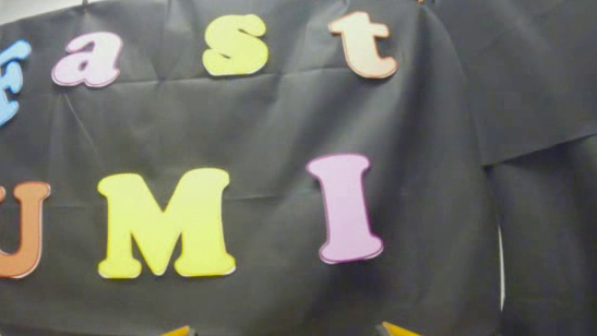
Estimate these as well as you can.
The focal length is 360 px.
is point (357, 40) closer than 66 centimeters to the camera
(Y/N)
N

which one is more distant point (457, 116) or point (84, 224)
Point (457, 116).

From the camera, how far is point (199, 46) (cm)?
Around 96.7 centimeters.

